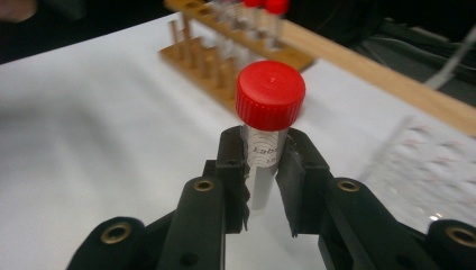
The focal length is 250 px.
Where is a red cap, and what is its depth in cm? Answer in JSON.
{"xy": [269, 96], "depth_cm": 5.7}
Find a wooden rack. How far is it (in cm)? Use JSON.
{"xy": [236, 51], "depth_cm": 31.3}
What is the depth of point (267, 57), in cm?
26.3
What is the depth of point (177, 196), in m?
0.242
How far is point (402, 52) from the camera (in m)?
1.578
